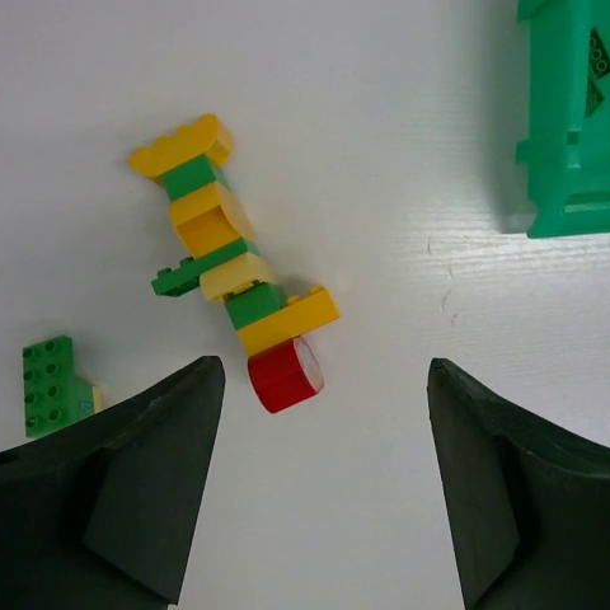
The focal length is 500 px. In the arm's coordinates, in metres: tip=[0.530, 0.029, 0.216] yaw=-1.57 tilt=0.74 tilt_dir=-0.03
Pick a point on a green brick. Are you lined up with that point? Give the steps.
Green brick: pixel (256, 304)
Where the gripper would land if it went straight down: (328, 300)
Error right in the picture ≈ -0.045 m
Error up in the picture ≈ -0.002 m
Picture right, in the arm's axes = (cos(yaw), sin(yaw)) = (cos(-1.57), sin(-1.57)) = (0.001, -1.000)
Picture up, in the arm's axes = (-sin(yaw), cos(yaw)) = (1.000, 0.001)
Move = error right · picture right + error up · picture up = -0.045 · (0.001, -1.000) + (-0.002) · (1.000, 0.001) = (-0.002, 0.045) m
New position = tip + move = (0.530, 0.029) + (-0.002, 0.045) = (0.528, 0.074) m
Length of the move = √((-0.002)² + 0.045²) = 0.045 m
Lined up (within 0.02 m)? 0.045 ≥ 0.02, so no
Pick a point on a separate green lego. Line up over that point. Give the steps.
Separate green lego: pixel (57, 399)
Where the gripper would land if it went straight down: (328, 300)
Error right in the picture ≈ -0.179 m
Error up in the picture ≈ -0.065 m
Picture right, in the arm's axes = (cos(yaw), sin(yaw)) = (cos(-1.57), sin(-1.57)) = (0.001, -1.000)
Picture up, in the arm's axes = (-sin(yaw), cos(yaw)) = (1.000, 0.001)
Move = error right · picture right + error up · picture up = -0.179 · (0.001, -1.000) + (-0.065) · (1.000, 0.001) = (-0.065, 0.179) m
New position = tip + move = (0.530, 0.029) + (-0.065, 0.179) = (0.465, 0.208) m
Length of the move = √((-0.065)² + 0.179²) = 0.190 m
Lined up already (within 0.02 m)? 0.190 ≥ 0.02, so no
